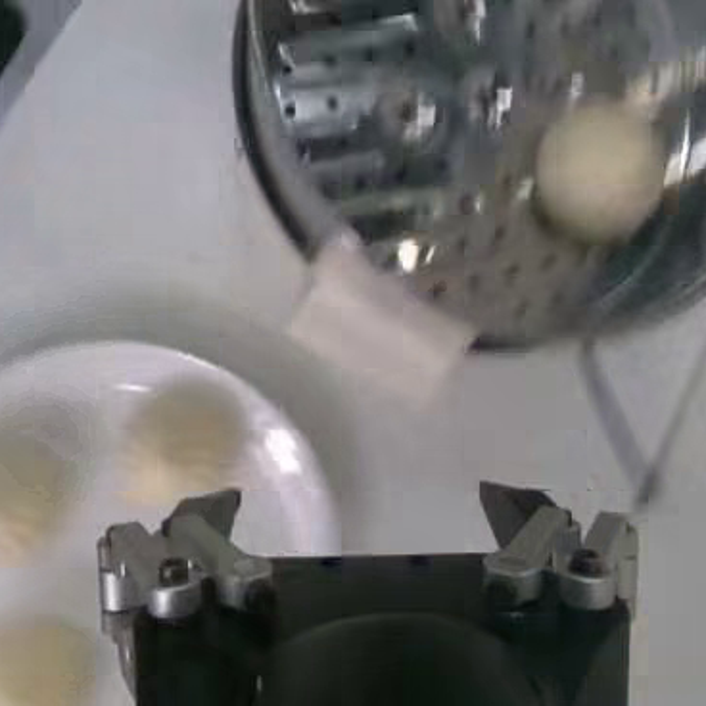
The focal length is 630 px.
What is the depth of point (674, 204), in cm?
37.0
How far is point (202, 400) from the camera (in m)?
0.458
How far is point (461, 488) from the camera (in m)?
0.520
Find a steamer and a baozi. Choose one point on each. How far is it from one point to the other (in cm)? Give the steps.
Steamer: at (361, 114), depth ~ 35.4 cm
Baozi: at (597, 167), depth ~ 34.2 cm
Gap across the image ~ 13.2 cm
Depth gap = 35.4 - 34.2 = 1.2 cm
Distance = sqrt(gap across the image**2 + depth gap**2) = sqrt(13.2**2 + 1.2**2) = 13.3 cm
